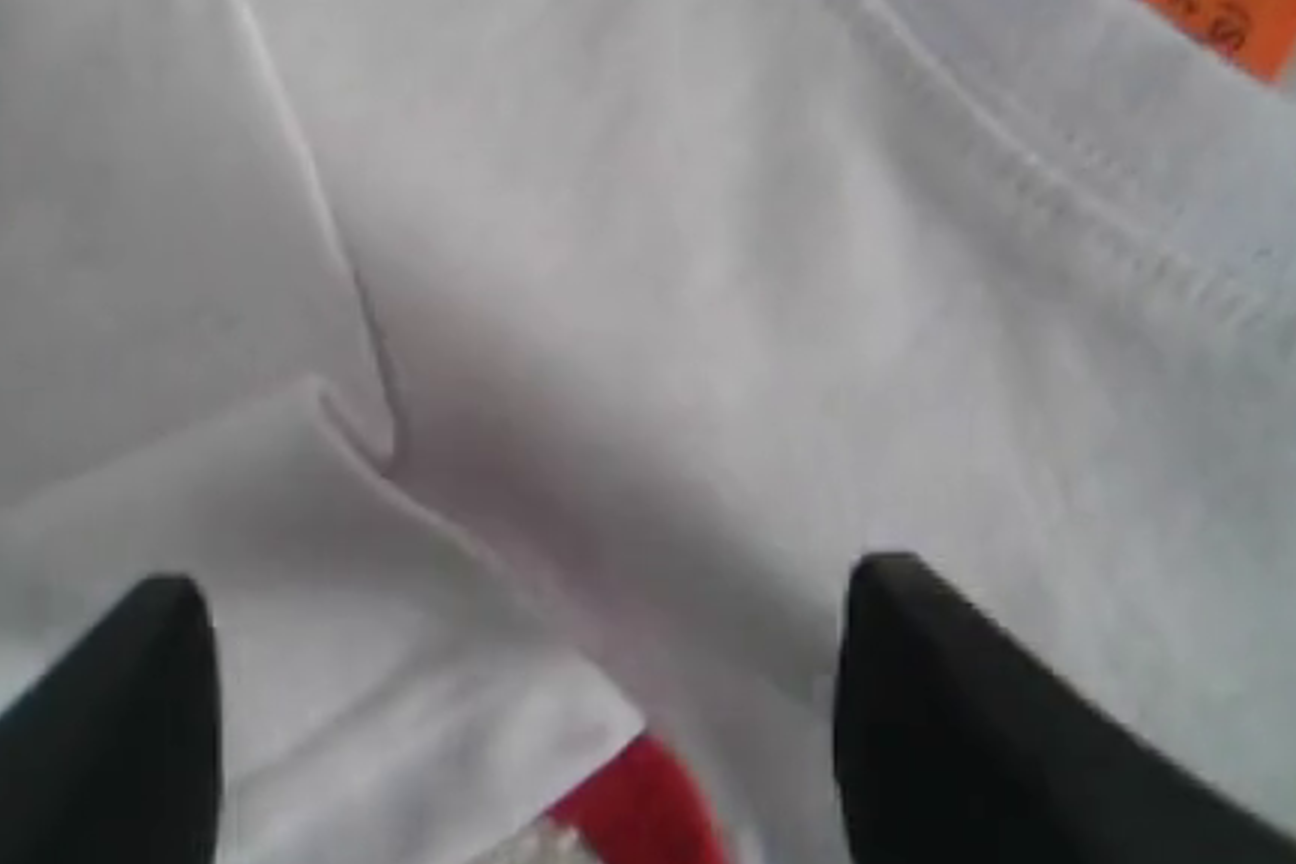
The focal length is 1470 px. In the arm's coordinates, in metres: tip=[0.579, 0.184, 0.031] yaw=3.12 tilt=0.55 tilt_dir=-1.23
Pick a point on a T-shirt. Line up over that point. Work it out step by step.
T-shirt: at (802, 220)
Going straight down, the gripper lands at: (584, 663)
Offset right in the image ≈ 0.021 m
Offset up in the image ≈ 0.044 m
Image right, in the arm's axes = (cos(yaw), sin(yaw)) = (cos(3.12), sin(3.12)) = (-1.000, 0.022)
Image up, in the arm's axes = (-sin(yaw), cos(yaw)) = (-0.022, -1.000)
Move = offset right × image right + offset up × image up = 0.021 × (-1.000, 0.022) + 0.044 × (-0.022, -1.000) = (-0.022, -0.044) m
Goal = tip + move = (0.579, 0.184) + (-0.022, -0.044) = (0.557, 0.140) m
Distance to move = √((-0.022)² + (-0.044)²) = 0.049 m
Lined up already (within 0.02 m)? 0.049 ≥ 0.02, so no
